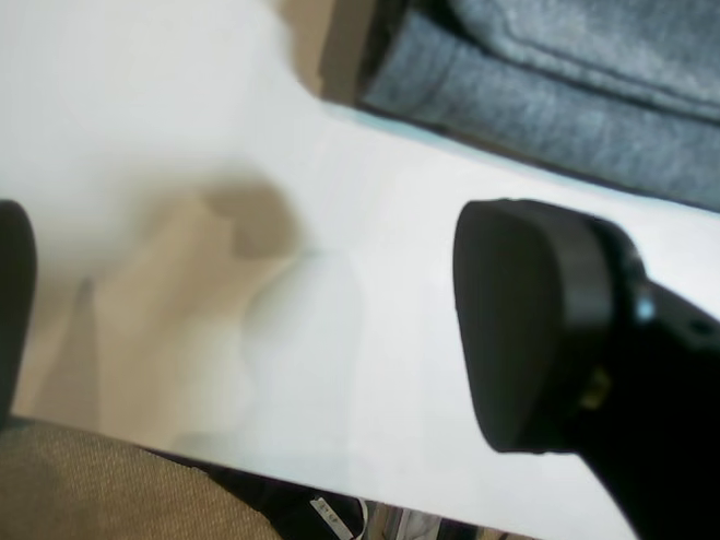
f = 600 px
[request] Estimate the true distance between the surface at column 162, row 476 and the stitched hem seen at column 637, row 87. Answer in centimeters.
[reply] 83.5 cm
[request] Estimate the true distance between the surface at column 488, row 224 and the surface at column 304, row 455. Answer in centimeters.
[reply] 9.9 cm
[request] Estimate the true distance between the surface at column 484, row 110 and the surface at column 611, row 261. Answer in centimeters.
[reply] 7.9 cm
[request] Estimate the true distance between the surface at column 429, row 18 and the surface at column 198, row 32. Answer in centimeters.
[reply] 5.8 cm
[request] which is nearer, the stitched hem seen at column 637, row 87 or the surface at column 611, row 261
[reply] The surface at column 611, row 261
